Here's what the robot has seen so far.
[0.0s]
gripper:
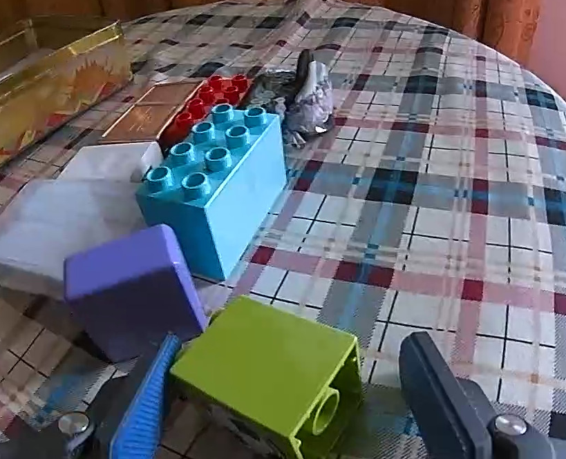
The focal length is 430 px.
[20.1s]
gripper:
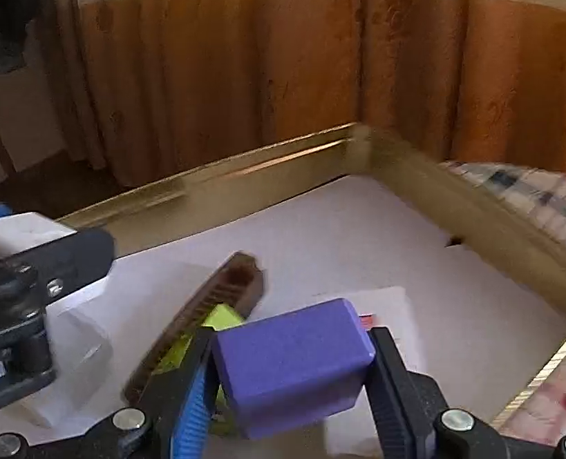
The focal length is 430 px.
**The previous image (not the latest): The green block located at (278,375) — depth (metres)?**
Around 0.097 m.

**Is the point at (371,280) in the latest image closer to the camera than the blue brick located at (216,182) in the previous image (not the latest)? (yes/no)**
No.

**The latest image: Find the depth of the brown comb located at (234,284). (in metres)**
Around 0.207 m.

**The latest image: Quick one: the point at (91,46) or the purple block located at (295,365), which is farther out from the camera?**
The point at (91,46).

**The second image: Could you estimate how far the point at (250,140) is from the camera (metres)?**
Around 0.899 m.

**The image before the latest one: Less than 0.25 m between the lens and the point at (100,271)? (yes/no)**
Yes.

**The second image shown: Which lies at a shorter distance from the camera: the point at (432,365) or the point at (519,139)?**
The point at (432,365).

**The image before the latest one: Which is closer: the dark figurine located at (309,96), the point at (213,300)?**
The point at (213,300).

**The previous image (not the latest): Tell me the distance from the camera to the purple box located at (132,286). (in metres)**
Around 0.118 m.

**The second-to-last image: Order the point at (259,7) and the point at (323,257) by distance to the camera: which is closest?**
The point at (323,257).

